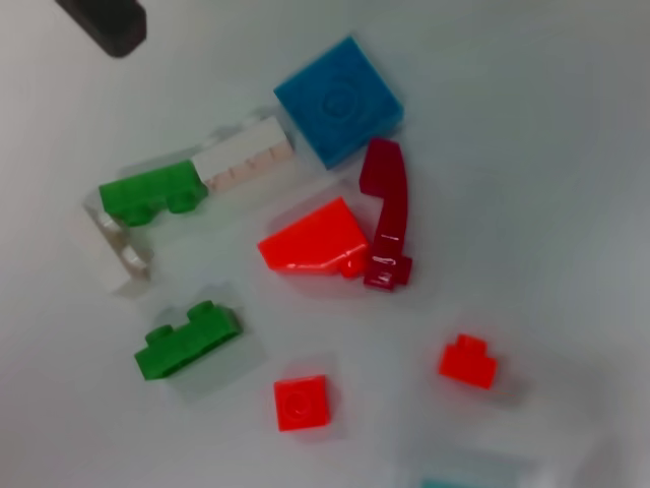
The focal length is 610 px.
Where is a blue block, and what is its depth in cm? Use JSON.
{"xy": [337, 101], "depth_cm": 20.7}
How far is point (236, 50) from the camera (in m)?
0.223
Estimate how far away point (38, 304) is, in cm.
21.6
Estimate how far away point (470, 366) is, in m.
0.189
